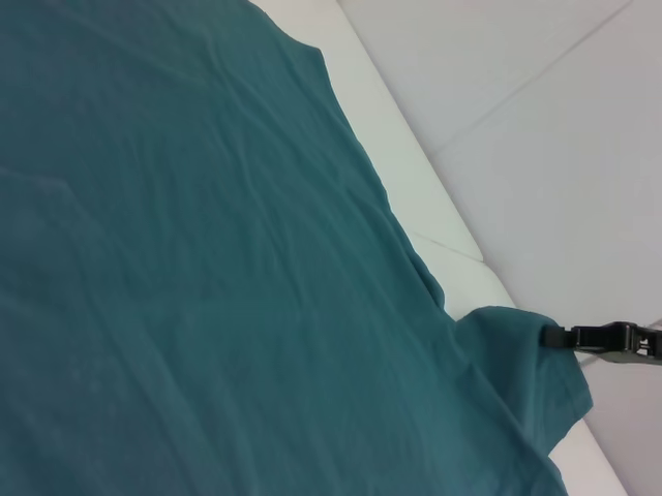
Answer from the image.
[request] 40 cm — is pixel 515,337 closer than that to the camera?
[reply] nope
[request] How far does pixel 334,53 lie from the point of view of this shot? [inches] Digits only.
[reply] 35.5
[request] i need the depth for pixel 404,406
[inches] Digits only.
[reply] 17.7
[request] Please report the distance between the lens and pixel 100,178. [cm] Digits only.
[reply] 33.9
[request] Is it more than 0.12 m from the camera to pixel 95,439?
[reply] yep
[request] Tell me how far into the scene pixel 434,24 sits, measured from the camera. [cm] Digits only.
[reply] 100.5
